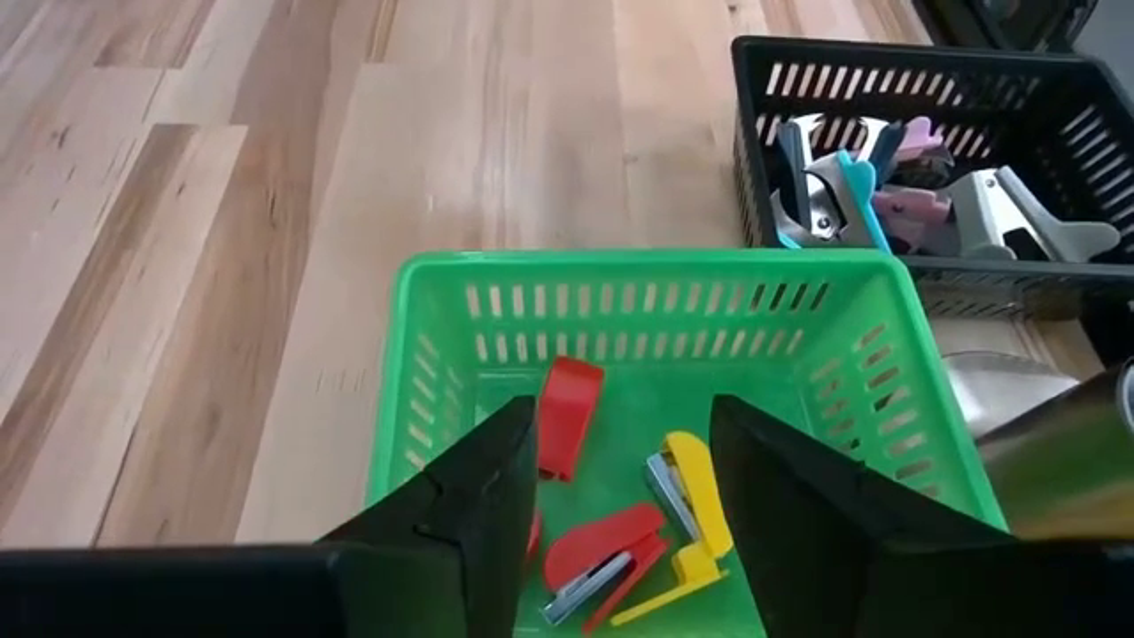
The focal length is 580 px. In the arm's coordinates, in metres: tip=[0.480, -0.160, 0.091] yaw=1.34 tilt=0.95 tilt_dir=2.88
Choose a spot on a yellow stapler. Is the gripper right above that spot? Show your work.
Yellow stapler: at (695, 514)
Where the gripper would land: (606, 520)
Gap right in the picture ≈ 0.026 m
Gap up in the picture ≈ 0.002 m
Picture right, in the arm's axes = (cos(yaw), sin(yaw)) = (cos(1.34), sin(1.34)) = (0.229, 0.973)
Picture up, in the arm's axes = (-sin(yaw), cos(yaw)) = (-0.973, 0.229)
Move = gap right · picture right + gap up · picture up = 0.026 · (0.229, 0.973) + 0.002 · (-0.973, 0.229) = (0.004, 0.026) m
Target = tip + move = (0.480, -0.160) + (0.004, 0.026) = (0.484, -0.134) m
Distance to move = √(0.004² + 0.026²) = 0.026 m
Lined up (within 0.02 m)? 0.026 ≥ 0.02, so no
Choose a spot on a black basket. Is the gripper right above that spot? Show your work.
Black basket: at (922, 160)
Where the gripper would land: (606, 520)
Gap right in the picture ≈ 0.143 m
Gap up in the picture ≈ 0.153 m
Picture right, in the arm's axes = (cos(yaw), sin(yaw)) = (cos(1.34), sin(1.34)) = (0.229, 0.973)
Picture up, in the arm's axes = (-sin(yaw), cos(yaw)) = (-0.973, 0.229)
Move = gap right · picture right + gap up · picture up = 0.143 · (0.229, 0.973) + 0.153 · (-0.973, 0.229) = (-0.116, 0.174) m
Target = tip + move = (0.480, -0.160) + (-0.116, 0.174) = (0.364, 0.014) m
Distance to move = √((-0.116)² + 0.174²) = 0.209 m
Lined up (within 0.02 m)? 0.209 ≥ 0.02, so no
